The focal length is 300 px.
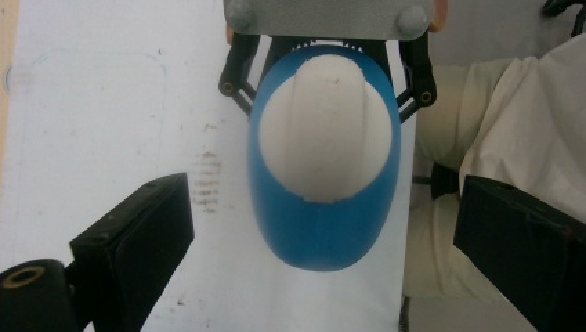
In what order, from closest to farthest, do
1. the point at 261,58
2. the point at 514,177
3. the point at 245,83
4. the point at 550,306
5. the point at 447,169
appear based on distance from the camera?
the point at 550,306, the point at 245,83, the point at 261,58, the point at 514,177, the point at 447,169

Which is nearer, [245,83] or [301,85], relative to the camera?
[301,85]

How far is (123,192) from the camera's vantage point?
0.36 meters

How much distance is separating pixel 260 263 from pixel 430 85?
0.28 m

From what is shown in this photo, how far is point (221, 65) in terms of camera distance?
1.168 feet

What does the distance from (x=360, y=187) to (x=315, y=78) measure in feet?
0.11

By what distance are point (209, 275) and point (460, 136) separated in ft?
1.37

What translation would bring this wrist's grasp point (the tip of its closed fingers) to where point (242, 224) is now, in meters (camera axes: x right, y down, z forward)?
(-0.068, 0.063, 0.239)

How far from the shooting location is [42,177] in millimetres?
371

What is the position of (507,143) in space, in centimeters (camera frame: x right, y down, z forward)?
(29.7, -3.1, 40.8)

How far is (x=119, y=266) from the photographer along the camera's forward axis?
6.1 centimetres

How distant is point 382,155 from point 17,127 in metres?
0.47

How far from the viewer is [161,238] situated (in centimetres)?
7.7

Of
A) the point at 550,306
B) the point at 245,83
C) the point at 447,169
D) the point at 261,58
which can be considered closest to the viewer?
the point at 550,306

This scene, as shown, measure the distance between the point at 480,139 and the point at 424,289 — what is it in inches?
9.81

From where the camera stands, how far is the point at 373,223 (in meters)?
0.10

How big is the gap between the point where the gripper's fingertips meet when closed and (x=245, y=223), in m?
0.26

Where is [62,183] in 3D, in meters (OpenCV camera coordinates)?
(-0.285, 0.022, 0.369)

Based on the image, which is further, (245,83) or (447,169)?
(447,169)

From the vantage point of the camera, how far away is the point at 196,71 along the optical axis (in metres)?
0.36

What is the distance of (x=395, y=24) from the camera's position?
0.277ft

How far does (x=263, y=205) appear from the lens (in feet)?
0.34

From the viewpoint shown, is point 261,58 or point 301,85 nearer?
point 301,85

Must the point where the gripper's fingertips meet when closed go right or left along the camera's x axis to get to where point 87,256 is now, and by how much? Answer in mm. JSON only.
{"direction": "left", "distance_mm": 51}

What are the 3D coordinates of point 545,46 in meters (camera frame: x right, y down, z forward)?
(0.850, -0.400, 0.996)

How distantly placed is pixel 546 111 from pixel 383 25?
1.431ft

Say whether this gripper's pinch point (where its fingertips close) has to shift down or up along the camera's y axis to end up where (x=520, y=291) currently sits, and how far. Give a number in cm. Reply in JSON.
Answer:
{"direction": "down", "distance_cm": 2.3}
